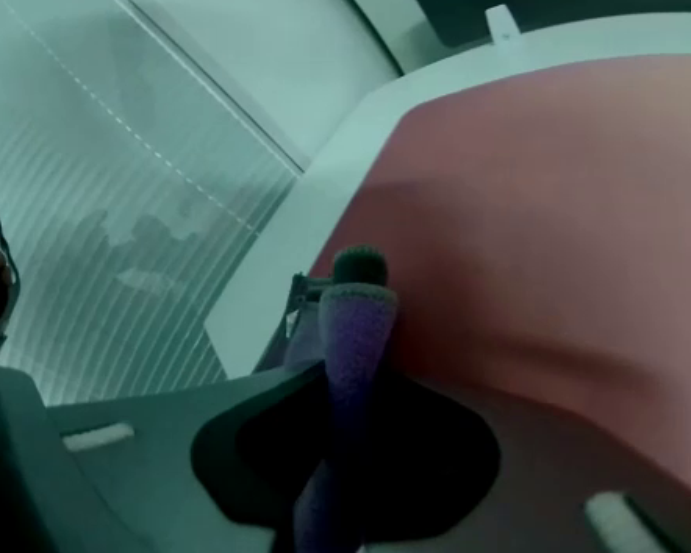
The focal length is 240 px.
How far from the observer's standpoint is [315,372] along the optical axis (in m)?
0.095

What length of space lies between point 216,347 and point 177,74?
1.524 feet

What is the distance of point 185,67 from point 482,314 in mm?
552

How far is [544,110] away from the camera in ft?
0.432

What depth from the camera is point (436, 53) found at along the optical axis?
0.414m

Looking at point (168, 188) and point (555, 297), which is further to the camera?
point (168, 188)

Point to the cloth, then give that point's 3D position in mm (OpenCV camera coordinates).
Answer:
(347, 367), at (1, 37, 94)

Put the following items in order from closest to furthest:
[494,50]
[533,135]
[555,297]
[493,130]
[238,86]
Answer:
[555,297]
[533,135]
[493,130]
[494,50]
[238,86]

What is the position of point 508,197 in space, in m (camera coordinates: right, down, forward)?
(0.108, -0.050, 0.131)

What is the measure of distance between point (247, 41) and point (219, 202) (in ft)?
1.064

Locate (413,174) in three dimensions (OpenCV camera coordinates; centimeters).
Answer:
(6.5, -9.7, 20.5)

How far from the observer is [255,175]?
0.418m

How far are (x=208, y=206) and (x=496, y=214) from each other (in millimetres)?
430

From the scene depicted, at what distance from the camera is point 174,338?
15.00 inches

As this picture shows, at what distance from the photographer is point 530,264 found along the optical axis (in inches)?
4.21

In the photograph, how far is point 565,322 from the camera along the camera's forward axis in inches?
3.36

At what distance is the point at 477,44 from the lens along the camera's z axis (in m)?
0.250

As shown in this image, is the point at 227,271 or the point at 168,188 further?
the point at 227,271
